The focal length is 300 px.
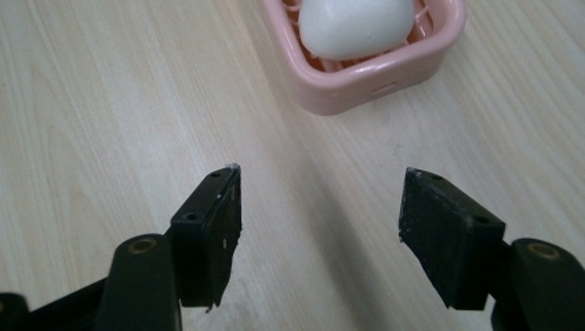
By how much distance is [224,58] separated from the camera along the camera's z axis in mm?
176

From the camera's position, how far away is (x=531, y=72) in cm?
16.0

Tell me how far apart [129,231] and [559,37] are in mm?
257

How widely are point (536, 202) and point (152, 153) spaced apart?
0.672 feet

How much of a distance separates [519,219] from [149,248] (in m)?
0.17

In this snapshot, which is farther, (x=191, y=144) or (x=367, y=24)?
(x=191, y=144)

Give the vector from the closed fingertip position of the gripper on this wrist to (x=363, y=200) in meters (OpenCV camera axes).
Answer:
(0.029, 0.012, 0.044)

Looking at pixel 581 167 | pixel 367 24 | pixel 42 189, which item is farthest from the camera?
pixel 42 189

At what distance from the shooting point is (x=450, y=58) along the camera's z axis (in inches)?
6.48

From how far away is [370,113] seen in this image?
0.16 metres

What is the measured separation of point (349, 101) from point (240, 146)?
2.50 inches

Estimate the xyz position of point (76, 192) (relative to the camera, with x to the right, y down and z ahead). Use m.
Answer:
(-0.124, 0.016, 0.171)

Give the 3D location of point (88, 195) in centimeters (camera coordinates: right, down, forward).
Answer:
(-11.6, 1.7, 17.0)

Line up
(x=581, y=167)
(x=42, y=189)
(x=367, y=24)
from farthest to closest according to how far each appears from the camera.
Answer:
(x=42, y=189) > (x=581, y=167) > (x=367, y=24)

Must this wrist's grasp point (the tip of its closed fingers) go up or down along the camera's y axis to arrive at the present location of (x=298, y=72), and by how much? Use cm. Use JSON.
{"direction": "up", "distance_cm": 4.9}

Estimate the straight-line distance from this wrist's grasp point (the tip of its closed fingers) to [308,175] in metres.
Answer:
0.05

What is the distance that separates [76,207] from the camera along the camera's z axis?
17.0cm

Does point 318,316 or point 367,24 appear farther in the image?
point 318,316

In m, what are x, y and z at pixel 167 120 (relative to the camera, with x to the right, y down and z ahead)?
(-0.072, -0.026, 0.173)

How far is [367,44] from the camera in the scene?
128 mm

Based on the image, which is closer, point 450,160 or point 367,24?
point 367,24

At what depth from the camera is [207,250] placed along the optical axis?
6.9cm

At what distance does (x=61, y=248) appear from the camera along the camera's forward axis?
167mm

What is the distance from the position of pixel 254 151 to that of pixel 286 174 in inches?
0.87

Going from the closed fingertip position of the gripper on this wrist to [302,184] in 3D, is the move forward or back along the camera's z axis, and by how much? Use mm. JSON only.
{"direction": "forward", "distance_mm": 48}

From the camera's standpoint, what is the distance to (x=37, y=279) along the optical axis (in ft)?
0.54

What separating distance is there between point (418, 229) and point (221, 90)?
13.1 cm
